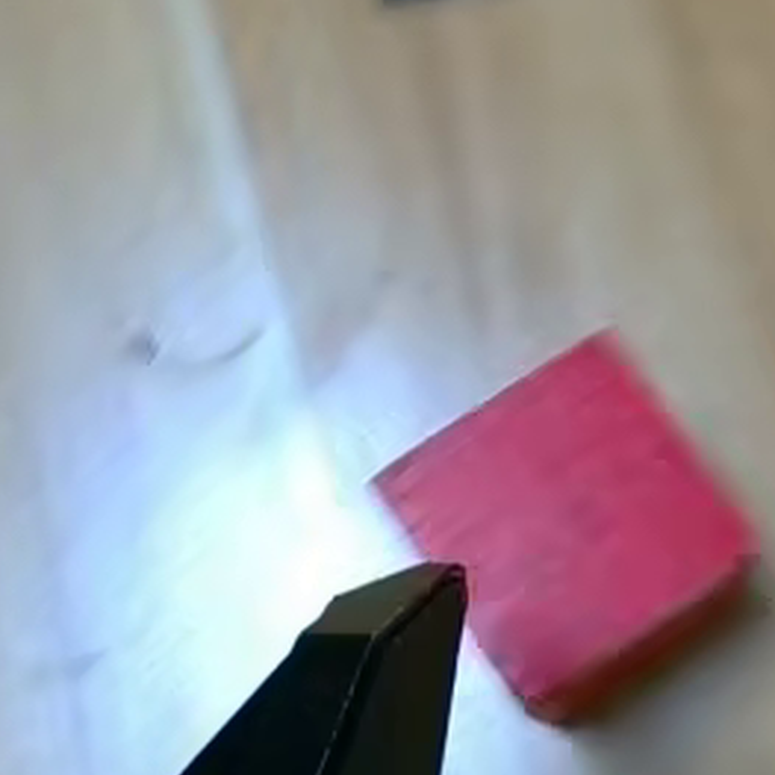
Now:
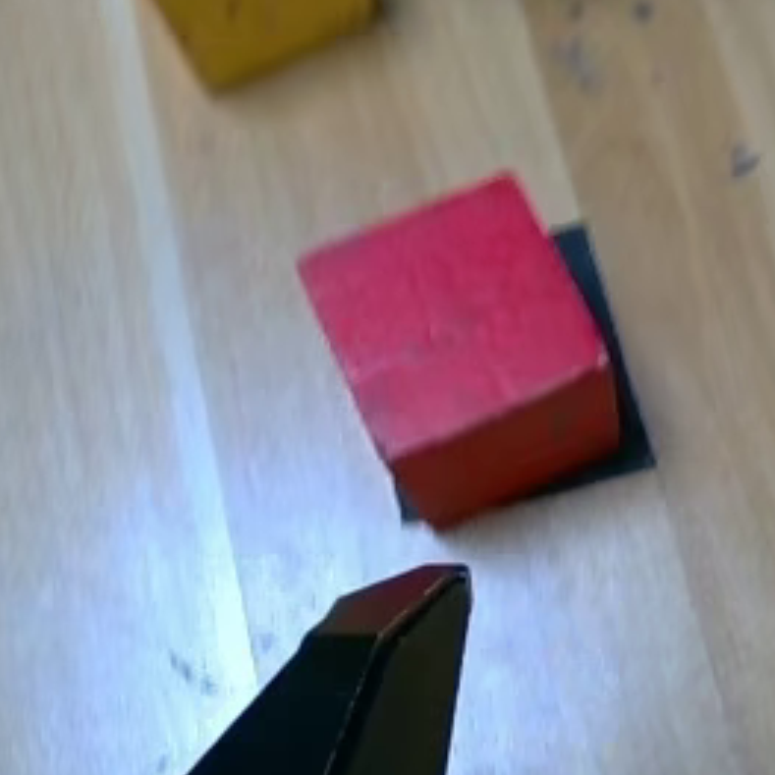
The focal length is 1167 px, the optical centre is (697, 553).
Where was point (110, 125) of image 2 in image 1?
out of view
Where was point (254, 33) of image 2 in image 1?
out of view
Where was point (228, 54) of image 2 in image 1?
out of view
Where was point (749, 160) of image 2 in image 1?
out of view
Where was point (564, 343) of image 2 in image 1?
moved
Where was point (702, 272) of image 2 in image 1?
out of view
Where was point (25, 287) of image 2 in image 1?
out of view
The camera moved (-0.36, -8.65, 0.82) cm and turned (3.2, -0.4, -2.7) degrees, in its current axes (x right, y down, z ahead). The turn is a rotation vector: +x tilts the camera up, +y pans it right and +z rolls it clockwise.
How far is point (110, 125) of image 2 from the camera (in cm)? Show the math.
Match in image 1: out of view, so can't triangulate
Estimated depth ~ 24.2 cm
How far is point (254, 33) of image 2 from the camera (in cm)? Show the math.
Match in image 1: out of view, so can't triangulate
Estimated depth ~ 23.7 cm
